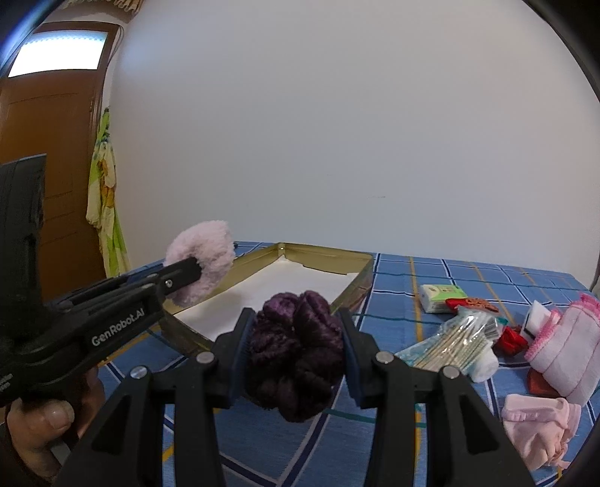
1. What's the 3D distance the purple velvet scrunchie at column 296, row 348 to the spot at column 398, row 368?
1.7 inches.
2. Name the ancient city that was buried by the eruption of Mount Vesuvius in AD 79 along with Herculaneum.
Pompeii
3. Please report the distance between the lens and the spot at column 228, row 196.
23.1 inches.
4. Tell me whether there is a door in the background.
Yes, there is a brown door in the background on the left.
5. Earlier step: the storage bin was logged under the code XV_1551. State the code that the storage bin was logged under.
The storage bin was logged under the code XV_1551.
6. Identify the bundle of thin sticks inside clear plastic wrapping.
It looks like a pack of cotton swabs.
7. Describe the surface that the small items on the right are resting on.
They are resting on a blue cloth patterned with lines in colours such as white and yellow.
